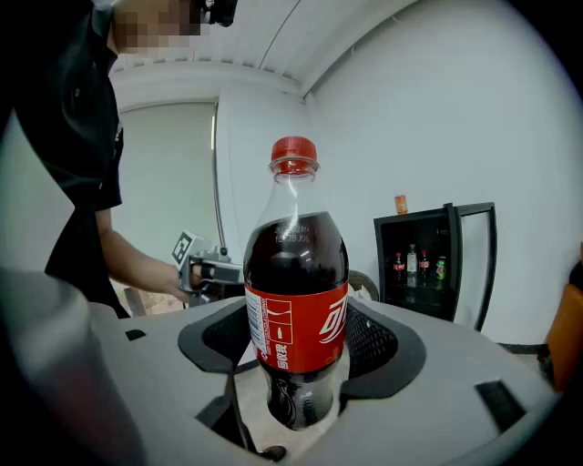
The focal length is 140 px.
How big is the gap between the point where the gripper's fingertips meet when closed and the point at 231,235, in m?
0.881

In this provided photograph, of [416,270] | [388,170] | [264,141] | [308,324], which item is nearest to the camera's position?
[308,324]

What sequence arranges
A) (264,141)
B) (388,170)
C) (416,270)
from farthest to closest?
1. (264,141)
2. (388,170)
3. (416,270)

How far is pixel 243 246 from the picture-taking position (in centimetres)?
91.6

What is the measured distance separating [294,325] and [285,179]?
9.5 centimetres

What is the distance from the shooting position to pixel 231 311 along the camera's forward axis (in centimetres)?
7.8

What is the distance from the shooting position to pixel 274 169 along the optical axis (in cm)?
9.7

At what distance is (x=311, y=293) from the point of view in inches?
2.88

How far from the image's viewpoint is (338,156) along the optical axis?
3.894ft

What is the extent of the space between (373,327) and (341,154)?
55.36 inches

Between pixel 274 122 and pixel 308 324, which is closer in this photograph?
pixel 308 324

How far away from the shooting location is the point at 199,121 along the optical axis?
84.0 cm

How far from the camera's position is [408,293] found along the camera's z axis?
59.3cm

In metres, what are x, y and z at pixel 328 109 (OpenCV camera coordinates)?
(0.383, -1.339, 1.203)

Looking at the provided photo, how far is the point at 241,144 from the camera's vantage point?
97.1 cm

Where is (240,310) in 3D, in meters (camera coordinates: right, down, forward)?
(-0.037, 0.057, 0.087)

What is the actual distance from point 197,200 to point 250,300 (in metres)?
1.019

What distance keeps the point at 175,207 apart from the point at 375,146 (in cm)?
155.9

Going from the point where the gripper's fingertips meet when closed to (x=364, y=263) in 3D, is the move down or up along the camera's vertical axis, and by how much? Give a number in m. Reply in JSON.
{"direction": "down", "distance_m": 0.225}

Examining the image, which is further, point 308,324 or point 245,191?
point 245,191

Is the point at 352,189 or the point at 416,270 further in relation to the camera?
the point at 352,189

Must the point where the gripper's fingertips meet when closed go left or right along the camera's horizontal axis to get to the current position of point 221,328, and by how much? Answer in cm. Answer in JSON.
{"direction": "left", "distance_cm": 3.5}

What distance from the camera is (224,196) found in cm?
88.4

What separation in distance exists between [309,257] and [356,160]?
128.0 centimetres

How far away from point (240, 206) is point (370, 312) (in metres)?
0.988

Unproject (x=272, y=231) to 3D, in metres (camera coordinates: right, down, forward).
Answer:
(-0.013, 0.000, 0.084)

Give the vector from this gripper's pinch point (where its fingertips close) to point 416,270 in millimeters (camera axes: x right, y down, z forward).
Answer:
(696, 170, 496)
